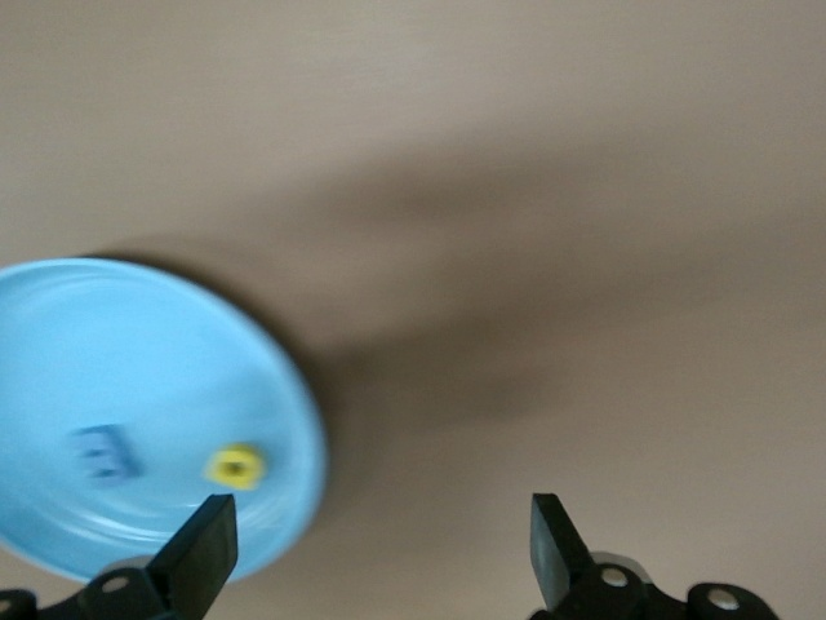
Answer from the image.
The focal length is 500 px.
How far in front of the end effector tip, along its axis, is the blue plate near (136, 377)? About 3.7 inches, forward only.
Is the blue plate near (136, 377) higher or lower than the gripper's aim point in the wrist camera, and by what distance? 0.9 inches up.
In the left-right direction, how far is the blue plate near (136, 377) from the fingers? Looks like 5.3 inches left.
